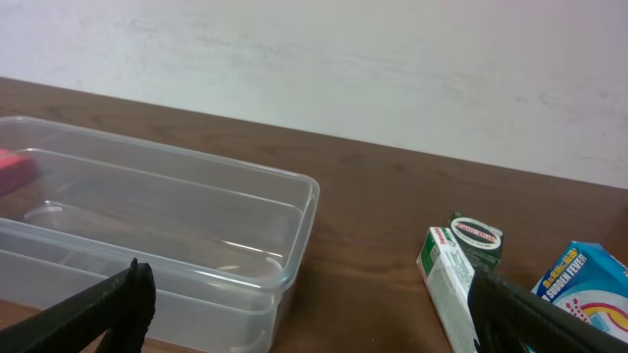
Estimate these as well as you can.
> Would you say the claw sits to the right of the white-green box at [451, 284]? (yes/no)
no
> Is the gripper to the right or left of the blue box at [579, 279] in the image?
left
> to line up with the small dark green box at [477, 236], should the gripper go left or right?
right
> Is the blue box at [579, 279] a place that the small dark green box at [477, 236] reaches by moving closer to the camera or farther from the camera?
closer
